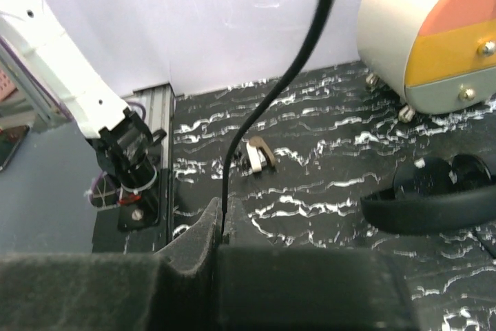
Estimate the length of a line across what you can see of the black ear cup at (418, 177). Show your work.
Real size ≈ 8.1 cm
Opposite edges: (393, 181), (450, 173)
Size in the image = √((450 − 393)² + (181 − 173)²) = 58 px
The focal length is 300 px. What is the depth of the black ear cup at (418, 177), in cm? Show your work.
Distance = focal length × real size / size in the image = 300 × 8.1 / 58 = 41.9 cm
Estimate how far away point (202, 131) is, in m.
0.623
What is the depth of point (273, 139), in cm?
57.3
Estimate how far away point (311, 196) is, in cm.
47.2
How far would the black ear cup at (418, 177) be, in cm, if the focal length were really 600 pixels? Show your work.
Distance = focal length × real size / size in the image = 600 × 8.1 / 58 = 83.8 cm
